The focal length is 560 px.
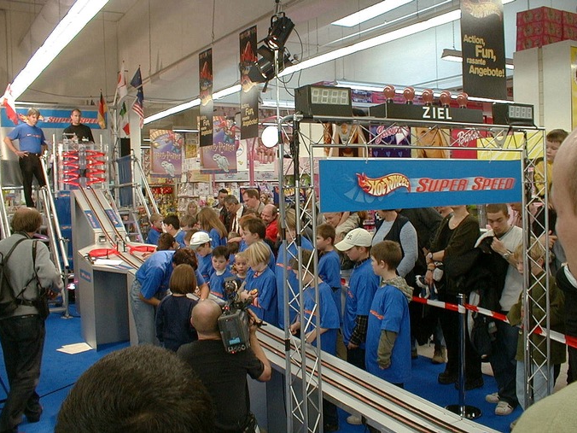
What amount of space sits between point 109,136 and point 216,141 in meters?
4.05

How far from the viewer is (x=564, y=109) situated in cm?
727

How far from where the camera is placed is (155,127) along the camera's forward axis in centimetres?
2216

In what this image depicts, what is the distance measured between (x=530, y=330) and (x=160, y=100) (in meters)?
14.5

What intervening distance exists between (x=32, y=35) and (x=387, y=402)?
12.3 m

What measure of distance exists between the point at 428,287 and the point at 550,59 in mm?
3875

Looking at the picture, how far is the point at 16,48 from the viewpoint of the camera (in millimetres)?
14528

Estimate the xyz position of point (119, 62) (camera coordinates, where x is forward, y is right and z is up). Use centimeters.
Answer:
(1609, -487, 443)

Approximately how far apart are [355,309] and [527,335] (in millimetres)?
1406

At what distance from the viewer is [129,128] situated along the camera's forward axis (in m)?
14.4

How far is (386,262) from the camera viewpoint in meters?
4.35

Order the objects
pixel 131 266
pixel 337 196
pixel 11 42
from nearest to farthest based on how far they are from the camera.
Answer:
pixel 337 196
pixel 131 266
pixel 11 42

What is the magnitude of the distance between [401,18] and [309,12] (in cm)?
366

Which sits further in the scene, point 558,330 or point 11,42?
point 11,42

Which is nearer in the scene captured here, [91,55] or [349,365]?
[349,365]

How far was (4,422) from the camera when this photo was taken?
4.63 metres

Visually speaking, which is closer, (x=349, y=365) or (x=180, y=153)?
(x=349, y=365)

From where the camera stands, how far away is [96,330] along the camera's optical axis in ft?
23.6

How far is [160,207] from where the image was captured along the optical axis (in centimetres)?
1817

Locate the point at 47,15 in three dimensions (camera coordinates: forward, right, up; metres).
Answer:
(11.44, -4.95, 4.12)

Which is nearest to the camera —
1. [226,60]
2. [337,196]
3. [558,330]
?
[337,196]

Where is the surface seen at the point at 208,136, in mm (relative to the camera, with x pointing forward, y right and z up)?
(11216, -1606, 1614)

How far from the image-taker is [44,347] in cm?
749
